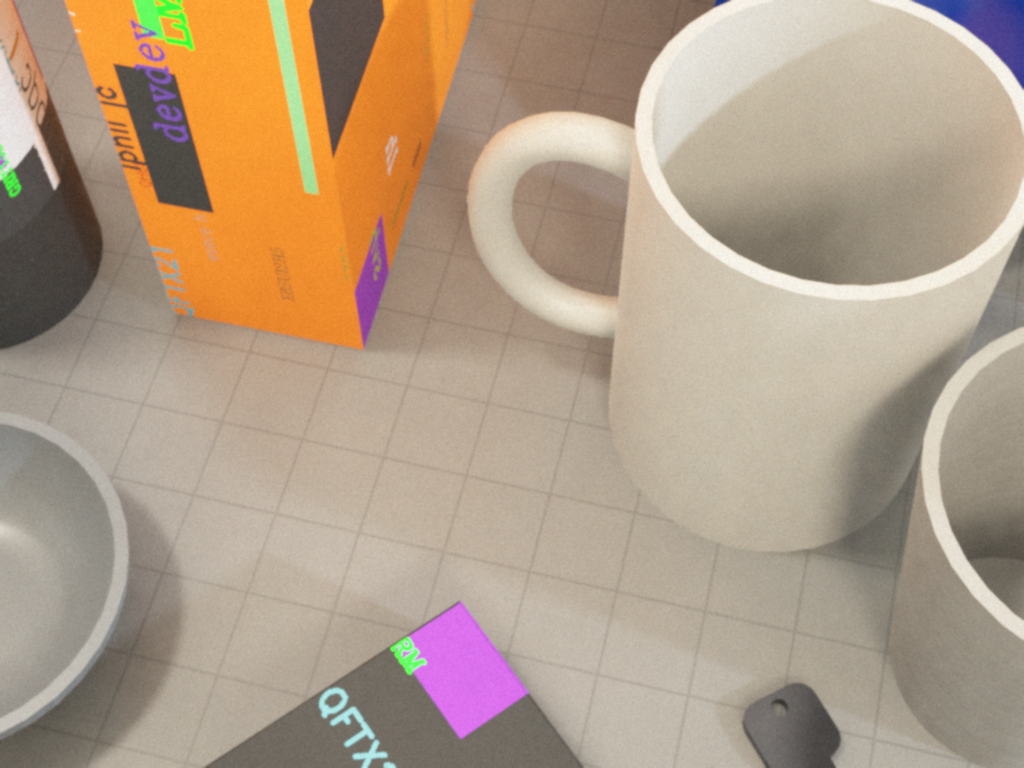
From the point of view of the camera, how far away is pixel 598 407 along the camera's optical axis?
394 millimetres

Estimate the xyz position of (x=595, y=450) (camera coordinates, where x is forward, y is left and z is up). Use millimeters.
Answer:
(388, -21, -16)

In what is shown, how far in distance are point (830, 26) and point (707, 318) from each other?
7.2 cm

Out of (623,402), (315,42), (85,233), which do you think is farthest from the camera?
(85,233)

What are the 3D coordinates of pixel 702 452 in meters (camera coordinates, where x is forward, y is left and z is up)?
(0.344, -0.042, -0.015)

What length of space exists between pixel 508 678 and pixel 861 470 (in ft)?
0.293

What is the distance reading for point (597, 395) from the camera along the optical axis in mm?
396

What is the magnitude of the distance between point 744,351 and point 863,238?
0.089 metres

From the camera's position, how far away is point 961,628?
0.291m

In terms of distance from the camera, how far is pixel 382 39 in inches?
14.14

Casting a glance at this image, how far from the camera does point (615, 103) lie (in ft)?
1.459

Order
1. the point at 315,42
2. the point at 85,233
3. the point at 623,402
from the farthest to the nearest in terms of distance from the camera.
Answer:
the point at 85,233
the point at 623,402
the point at 315,42

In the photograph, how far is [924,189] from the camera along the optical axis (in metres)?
0.349

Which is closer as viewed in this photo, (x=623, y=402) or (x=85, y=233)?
(x=623, y=402)

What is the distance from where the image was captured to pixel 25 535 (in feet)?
1.223

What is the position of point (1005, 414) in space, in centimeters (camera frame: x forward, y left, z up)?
(32.2, -10.1, -0.6)

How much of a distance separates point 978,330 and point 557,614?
135 mm

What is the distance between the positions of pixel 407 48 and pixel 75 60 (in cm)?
12.2

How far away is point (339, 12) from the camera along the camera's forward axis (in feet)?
1.047

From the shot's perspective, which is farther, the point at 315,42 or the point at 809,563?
the point at 809,563

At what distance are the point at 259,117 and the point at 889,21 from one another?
13.1 centimetres

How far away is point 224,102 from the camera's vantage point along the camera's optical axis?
1.075 ft

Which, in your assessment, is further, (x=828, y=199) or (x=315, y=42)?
(x=828, y=199)
